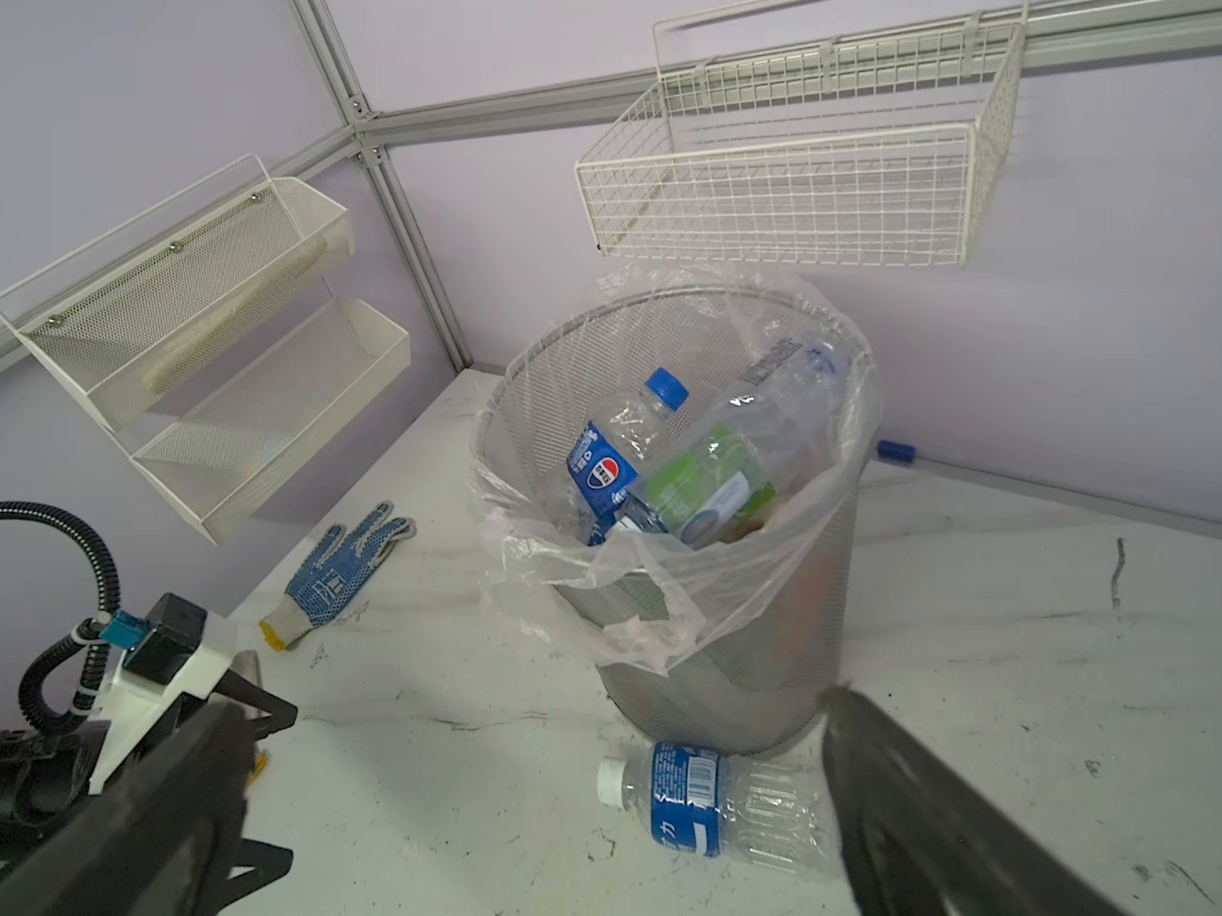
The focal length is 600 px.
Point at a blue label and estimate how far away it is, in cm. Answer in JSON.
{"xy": [682, 765], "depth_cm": 43.5}
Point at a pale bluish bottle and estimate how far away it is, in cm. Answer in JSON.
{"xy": [717, 806], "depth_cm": 41.3}
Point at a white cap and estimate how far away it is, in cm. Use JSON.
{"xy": [611, 772], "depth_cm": 46.1}
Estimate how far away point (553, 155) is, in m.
0.706
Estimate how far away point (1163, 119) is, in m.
0.393
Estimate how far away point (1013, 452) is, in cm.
59.1
